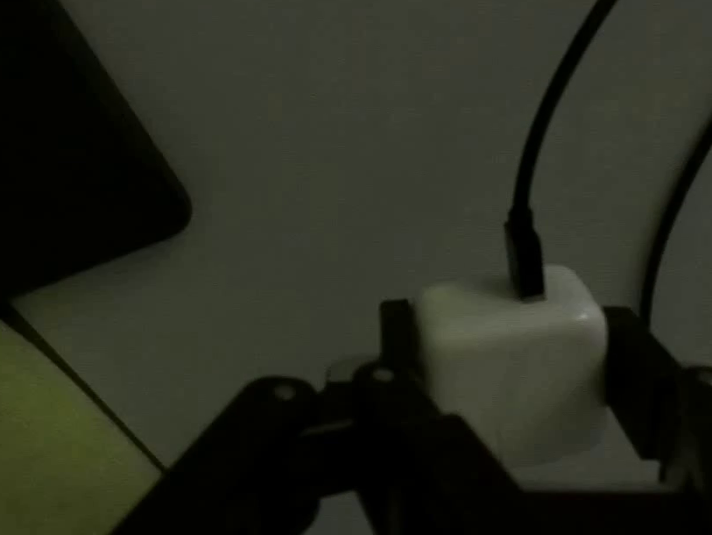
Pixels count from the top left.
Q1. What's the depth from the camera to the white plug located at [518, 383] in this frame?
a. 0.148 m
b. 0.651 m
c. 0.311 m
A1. a. 0.148 m

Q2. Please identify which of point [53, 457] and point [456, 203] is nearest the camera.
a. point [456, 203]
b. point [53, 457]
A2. a. point [456, 203]

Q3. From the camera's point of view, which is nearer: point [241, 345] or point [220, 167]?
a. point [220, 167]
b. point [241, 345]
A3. a. point [220, 167]

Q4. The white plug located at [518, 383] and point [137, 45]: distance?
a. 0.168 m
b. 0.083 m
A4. a. 0.168 m

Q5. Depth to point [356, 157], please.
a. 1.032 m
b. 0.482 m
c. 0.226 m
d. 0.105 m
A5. c. 0.226 m

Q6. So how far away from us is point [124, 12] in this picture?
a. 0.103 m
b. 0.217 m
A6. b. 0.217 m

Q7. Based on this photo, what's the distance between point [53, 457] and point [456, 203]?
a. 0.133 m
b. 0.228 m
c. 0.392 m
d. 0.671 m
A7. b. 0.228 m

